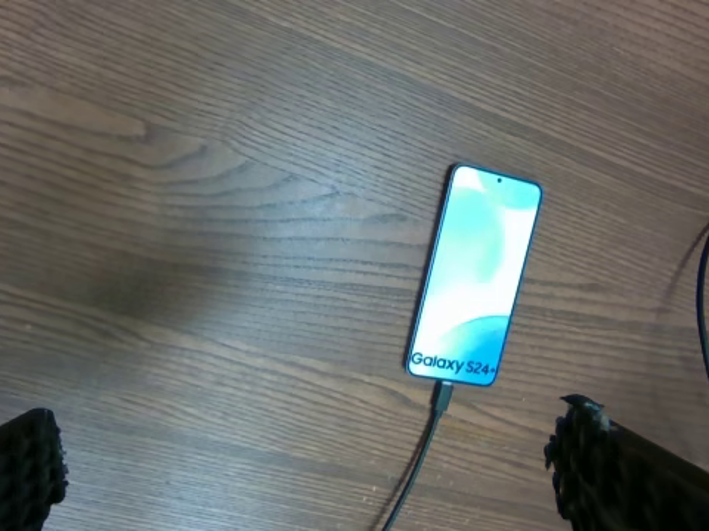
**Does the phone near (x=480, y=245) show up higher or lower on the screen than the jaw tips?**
higher

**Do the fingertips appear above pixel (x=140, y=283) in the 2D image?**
no

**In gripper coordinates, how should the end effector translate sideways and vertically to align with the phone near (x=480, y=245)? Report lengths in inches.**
right: 5.3in / down: 2.6in

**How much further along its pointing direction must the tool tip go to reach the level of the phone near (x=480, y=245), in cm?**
24.6cm

